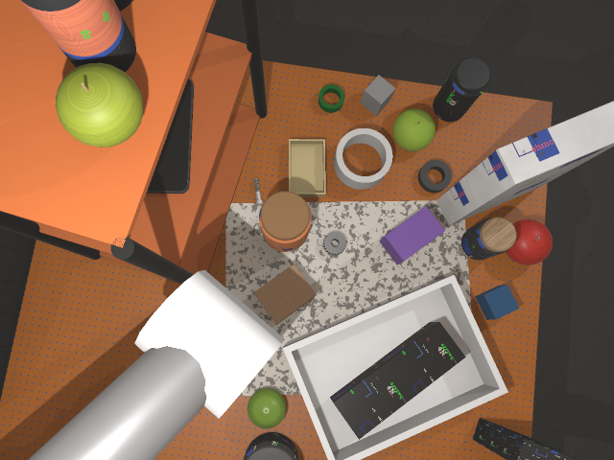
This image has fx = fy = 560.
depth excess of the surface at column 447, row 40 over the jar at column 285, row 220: 88.3 centimetres.
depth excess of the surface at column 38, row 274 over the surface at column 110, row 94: 51.1 centimetres.
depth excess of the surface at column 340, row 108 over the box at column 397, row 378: 14.6 centimetres.
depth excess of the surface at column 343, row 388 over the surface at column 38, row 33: 40.1 centimetres.
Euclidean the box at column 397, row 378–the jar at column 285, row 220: 30.4 centimetres.
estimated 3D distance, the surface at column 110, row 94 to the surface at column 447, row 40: 150.3 centimetres.
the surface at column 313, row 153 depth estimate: 101.2 centimetres.
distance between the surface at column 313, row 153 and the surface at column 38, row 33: 55.7 centimetres.
